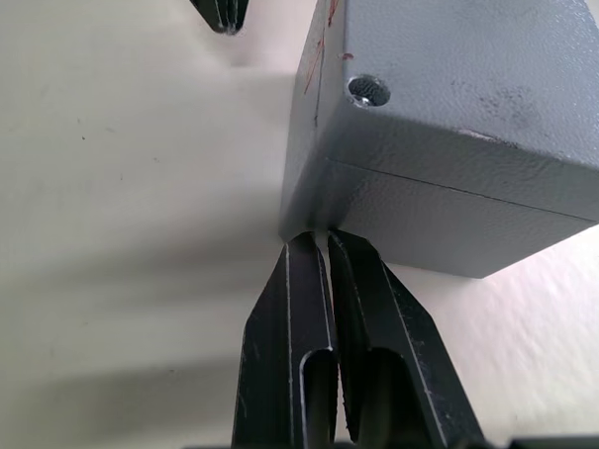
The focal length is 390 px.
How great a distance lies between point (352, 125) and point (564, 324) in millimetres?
96

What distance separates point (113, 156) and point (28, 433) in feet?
0.24

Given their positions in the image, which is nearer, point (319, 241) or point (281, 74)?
point (319, 241)

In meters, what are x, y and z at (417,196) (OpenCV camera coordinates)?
(0.024, -0.006, 0.079)

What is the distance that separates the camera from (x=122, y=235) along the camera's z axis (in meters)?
0.10

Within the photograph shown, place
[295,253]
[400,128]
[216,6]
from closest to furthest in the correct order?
[400,128], [295,253], [216,6]

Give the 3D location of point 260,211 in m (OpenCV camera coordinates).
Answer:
(-0.011, -0.004, 0.109)

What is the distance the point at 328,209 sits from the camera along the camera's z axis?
8.8 centimetres

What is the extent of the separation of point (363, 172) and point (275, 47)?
3.70 inches

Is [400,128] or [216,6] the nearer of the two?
[400,128]

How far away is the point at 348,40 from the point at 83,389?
9.1 centimetres

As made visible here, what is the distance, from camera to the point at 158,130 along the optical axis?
0.12 meters

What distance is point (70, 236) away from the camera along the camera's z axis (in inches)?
3.92

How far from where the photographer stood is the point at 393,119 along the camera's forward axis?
0.206 ft

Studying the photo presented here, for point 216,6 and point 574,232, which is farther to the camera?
point 216,6

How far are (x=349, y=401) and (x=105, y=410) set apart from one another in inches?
2.12

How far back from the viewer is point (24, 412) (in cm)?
8.0

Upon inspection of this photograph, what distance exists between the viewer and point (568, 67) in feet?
0.26

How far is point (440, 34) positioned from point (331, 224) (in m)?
0.05

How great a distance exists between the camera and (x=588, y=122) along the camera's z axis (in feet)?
0.23

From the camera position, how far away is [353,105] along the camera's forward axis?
0.204 ft

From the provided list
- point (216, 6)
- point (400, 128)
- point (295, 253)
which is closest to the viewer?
point (400, 128)

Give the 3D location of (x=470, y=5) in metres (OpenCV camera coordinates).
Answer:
(0.038, -0.049, 0.085)
